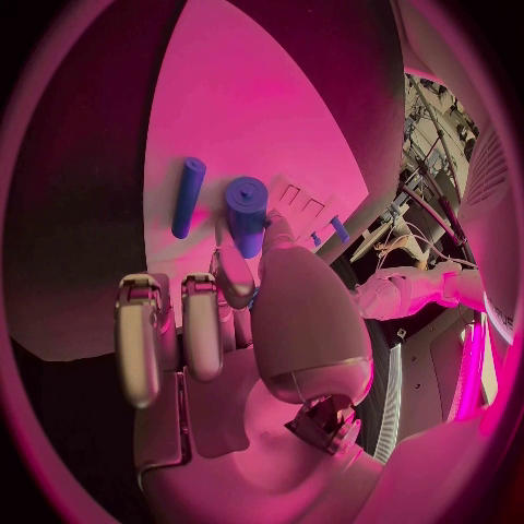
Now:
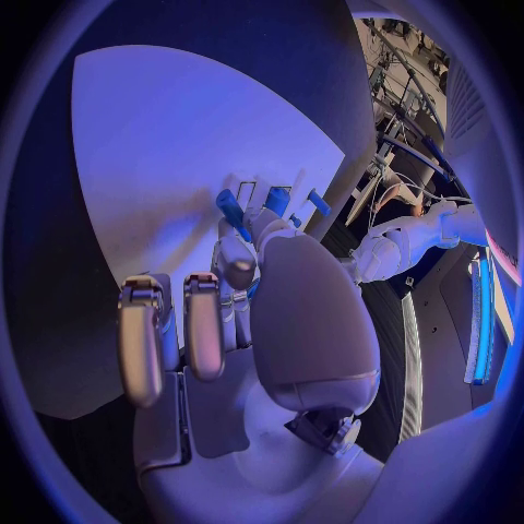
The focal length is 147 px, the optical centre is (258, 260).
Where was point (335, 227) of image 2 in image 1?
[340, 261]
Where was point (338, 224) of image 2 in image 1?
[343, 259]
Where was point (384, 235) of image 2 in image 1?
[390, 279]
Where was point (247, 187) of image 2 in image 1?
[292, 191]
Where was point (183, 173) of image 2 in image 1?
[246, 153]
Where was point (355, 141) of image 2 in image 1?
[379, 183]
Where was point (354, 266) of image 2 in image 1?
[357, 300]
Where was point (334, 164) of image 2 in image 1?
[358, 199]
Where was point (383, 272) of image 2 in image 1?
[382, 313]
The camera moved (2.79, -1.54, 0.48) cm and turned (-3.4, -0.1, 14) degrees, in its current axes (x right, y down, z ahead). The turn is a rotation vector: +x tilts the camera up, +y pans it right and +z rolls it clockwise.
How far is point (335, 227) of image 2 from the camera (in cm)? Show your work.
In image 1: (340, 261)
Lens distortion: too large to triangulate
Depth ≈ 209.0 cm
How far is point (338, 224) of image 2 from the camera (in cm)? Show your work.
In image 1: (343, 259)
Lens distortion: too large to triangulate
Depth ≈ 210.4 cm
